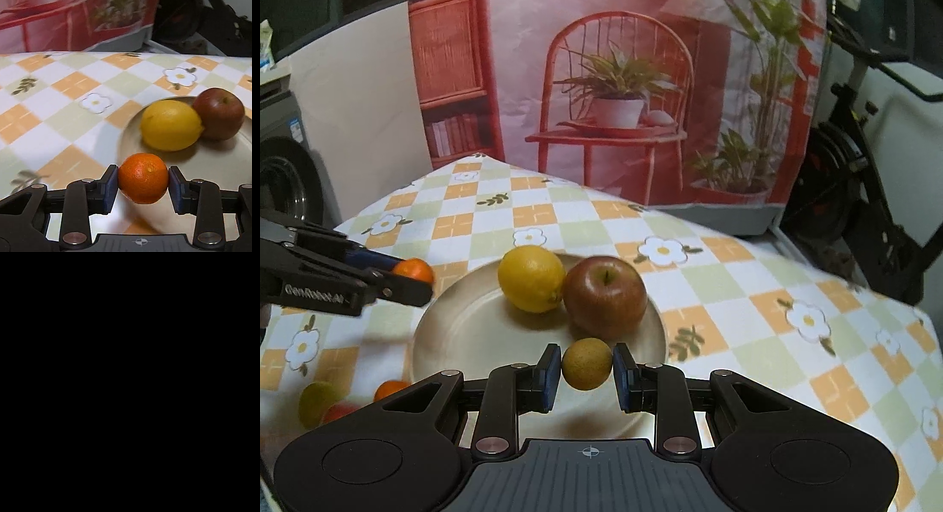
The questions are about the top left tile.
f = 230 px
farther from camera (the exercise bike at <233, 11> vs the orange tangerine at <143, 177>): exercise bike
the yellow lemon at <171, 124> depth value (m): 0.23
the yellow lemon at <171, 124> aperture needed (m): 0.07
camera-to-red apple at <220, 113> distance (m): 0.24
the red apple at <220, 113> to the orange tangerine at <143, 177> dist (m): 0.14
